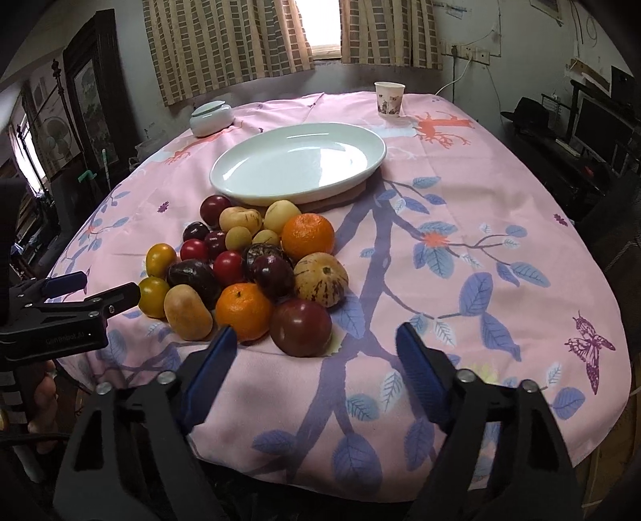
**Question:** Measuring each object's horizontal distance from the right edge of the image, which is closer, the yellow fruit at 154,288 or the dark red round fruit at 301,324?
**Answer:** the dark red round fruit

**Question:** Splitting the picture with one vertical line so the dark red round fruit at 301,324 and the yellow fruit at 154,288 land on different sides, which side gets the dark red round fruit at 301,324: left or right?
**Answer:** right

